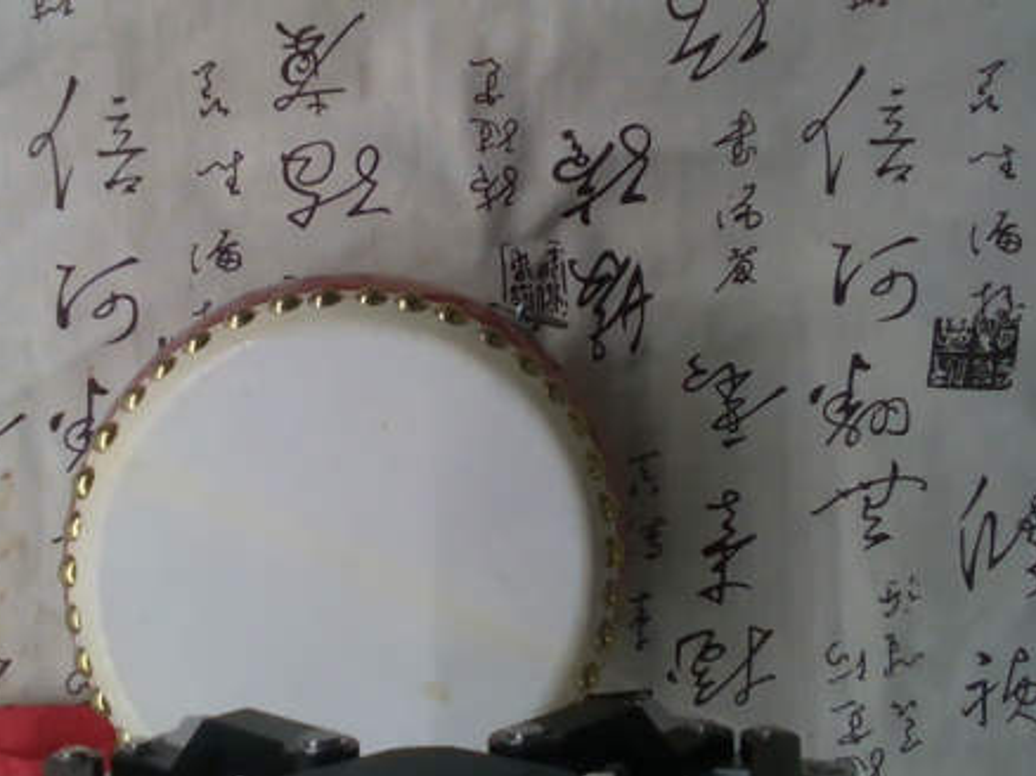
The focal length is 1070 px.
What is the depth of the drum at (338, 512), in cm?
30.4
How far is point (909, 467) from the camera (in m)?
0.41
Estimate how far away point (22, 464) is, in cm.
40.6
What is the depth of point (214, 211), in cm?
40.4
